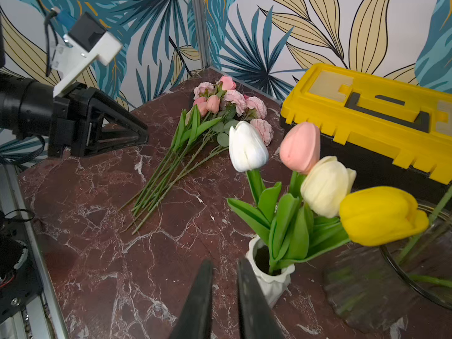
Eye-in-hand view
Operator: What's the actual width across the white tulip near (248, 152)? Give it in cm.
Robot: 3.2 cm
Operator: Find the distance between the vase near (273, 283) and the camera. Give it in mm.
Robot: 233 mm
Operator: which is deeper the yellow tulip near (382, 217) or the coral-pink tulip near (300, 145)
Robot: the coral-pink tulip
